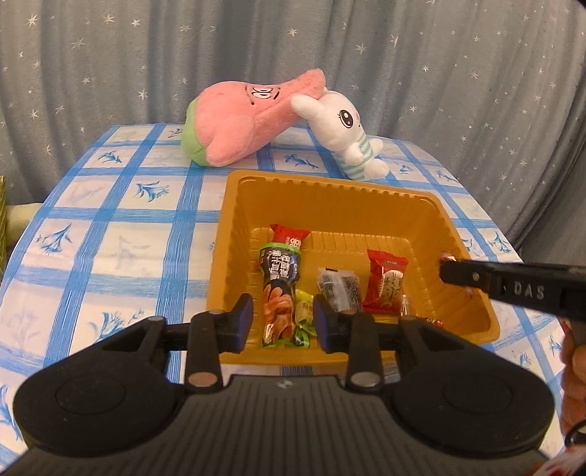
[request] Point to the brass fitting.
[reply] There isn't a brass fitting in this view.
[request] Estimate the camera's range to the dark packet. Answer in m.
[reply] 0.270 m
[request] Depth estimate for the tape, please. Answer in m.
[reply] I don't see any tape in this image.
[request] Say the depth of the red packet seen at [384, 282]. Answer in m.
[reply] 0.270 m
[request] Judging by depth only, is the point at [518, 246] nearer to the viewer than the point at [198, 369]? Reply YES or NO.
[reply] NO
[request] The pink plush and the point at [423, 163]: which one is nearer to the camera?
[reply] The pink plush
